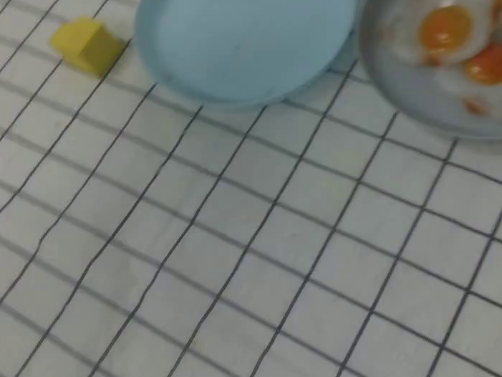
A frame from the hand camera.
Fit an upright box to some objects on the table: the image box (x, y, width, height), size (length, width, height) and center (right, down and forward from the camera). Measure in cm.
1. yellow block: [49, 17, 74, 60]; [4.1, 3.8, 3.5]; [-13.7, -11.7, 55.7] cm

